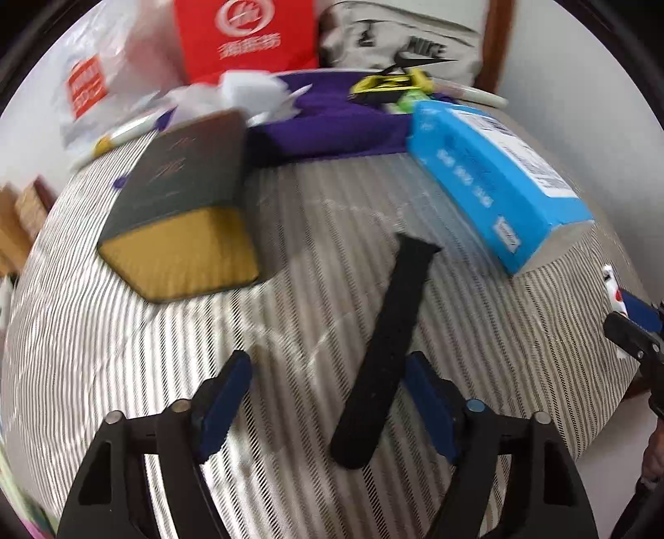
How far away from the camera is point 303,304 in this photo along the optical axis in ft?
0.445

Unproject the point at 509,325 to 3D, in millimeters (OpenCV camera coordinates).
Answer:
(113, 23, 129)

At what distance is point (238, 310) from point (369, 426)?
90 millimetres

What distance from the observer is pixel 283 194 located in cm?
18.0

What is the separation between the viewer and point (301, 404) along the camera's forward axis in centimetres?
11.0

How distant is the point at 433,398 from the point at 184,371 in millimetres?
120

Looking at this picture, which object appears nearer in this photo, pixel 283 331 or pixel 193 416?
pixel 193 416

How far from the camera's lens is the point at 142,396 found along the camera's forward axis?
0.106 m

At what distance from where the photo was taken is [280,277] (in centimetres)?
14.3

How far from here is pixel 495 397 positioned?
0.355 ft

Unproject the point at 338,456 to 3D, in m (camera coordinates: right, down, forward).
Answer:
(0.005, 0.077, 0.098)

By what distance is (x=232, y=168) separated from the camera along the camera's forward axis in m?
0.102

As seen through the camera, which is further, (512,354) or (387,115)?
(387,115)

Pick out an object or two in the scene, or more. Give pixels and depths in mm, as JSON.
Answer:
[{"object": "striped bed", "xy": [125, 332], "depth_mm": 124}, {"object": "blue pack", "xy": [494, 178], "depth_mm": 125}, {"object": "dark box", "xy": [183, 207], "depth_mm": 86}, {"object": "black strap", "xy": [386, 344], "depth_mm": 124}]

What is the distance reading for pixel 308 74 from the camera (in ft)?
0.910

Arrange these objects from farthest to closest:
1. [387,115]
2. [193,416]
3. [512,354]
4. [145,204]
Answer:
[387,115], [512,354], [145,204], [193,416]

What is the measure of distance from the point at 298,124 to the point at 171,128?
3.95 inches

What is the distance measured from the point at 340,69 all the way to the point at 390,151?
0.786 feet
